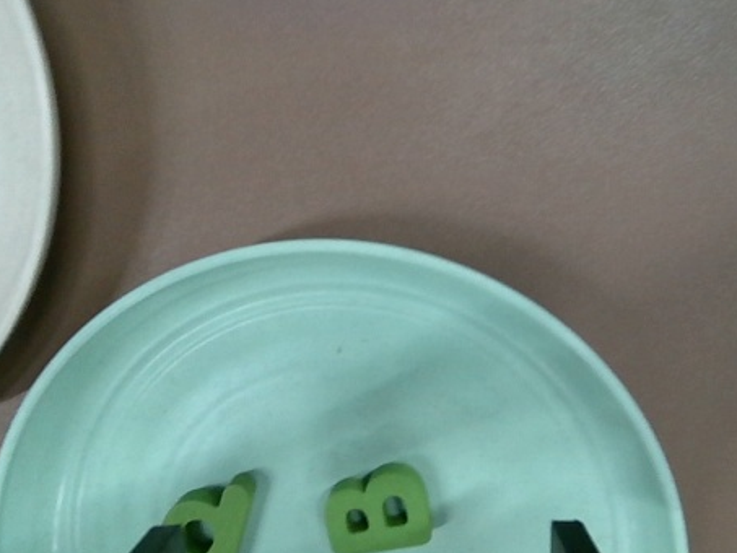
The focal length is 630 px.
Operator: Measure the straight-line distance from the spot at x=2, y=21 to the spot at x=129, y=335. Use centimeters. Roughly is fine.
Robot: 9
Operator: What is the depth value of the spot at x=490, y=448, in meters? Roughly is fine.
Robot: 0.19
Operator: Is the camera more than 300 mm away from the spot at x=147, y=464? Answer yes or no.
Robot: no
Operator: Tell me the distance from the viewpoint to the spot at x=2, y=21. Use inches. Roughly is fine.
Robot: 7
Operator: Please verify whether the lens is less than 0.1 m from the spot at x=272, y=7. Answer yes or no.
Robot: no
